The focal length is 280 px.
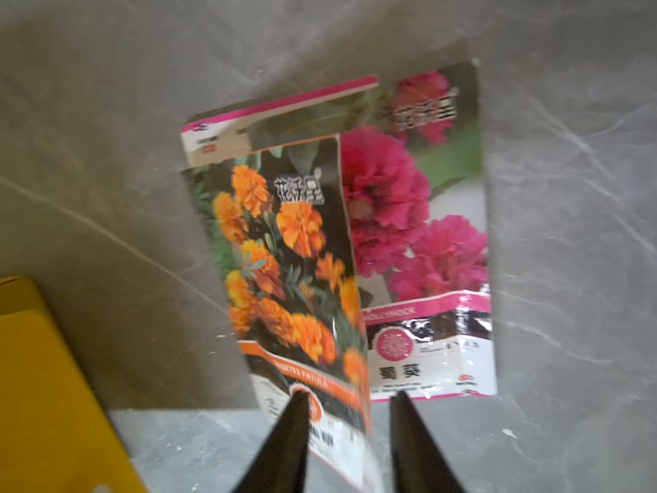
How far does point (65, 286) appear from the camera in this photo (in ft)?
0.713

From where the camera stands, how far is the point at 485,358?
0.162m

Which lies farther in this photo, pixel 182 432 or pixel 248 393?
pixel 182 432

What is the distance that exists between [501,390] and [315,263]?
0.148 metres

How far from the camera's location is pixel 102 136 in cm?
17.3

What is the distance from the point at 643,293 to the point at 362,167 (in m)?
0.161

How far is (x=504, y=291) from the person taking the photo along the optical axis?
15.2 centimetres

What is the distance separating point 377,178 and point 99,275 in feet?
0.679

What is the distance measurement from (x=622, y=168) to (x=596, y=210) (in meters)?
0.020

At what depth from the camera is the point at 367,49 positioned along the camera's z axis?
131 millimetres

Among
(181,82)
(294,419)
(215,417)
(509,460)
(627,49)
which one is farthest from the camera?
(215,417)

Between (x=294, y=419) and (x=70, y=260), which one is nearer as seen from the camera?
(x=294, y=419)

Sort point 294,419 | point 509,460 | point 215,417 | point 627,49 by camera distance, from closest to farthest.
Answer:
point 294,419, point 627,49, point 509,460, point 215,417

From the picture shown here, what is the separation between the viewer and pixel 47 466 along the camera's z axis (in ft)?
0.392

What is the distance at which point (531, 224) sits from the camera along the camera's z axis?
0.138 m

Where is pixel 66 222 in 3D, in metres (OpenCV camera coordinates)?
(-0.177, -0.015, 0.198)

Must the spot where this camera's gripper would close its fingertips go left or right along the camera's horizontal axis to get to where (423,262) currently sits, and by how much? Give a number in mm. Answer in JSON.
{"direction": "right", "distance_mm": 47}

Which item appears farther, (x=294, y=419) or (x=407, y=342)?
(x=407, y=342)

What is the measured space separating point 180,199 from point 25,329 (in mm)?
87

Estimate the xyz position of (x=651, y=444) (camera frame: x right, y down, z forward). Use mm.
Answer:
(205, 117, 163)

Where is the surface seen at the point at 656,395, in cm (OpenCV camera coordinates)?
(19.5, 8.3, 15.3)

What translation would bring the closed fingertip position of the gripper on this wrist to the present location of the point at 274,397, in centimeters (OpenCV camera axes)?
(-4.3, 4.9, 10.3)

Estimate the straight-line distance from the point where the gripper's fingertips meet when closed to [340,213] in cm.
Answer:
6.8

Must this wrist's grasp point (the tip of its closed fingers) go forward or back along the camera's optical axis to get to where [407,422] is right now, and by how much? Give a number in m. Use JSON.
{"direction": "back", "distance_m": 0.021}

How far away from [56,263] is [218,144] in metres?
0.160

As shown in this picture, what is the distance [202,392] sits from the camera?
22.6 cm

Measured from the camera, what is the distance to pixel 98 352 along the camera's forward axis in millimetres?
234
